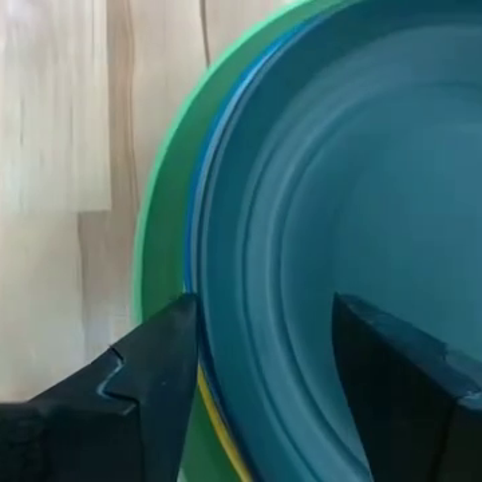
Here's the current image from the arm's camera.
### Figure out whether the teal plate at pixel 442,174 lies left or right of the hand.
Right.

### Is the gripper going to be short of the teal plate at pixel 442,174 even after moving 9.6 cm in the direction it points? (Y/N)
N.

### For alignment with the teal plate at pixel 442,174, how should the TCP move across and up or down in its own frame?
Right: 6.2 cm, then up: 2.3 cm.

